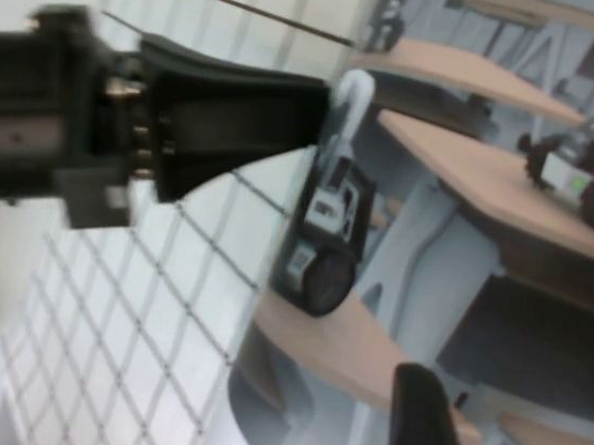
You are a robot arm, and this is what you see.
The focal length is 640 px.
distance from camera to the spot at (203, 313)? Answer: Approx. 34.8 centimeters.
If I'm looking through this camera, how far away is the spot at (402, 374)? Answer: Approx. 10.9 centimeters.
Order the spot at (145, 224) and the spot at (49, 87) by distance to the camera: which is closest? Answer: The spot at (49, 87).
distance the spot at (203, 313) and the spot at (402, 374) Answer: Approx. 25.0 centimeters.
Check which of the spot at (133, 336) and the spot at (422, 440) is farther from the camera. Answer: The spot at (133, 336).
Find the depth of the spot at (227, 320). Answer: Approx. 33.0 centimeters.
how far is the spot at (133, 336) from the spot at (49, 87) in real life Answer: Approx. 24.0 centimeters.
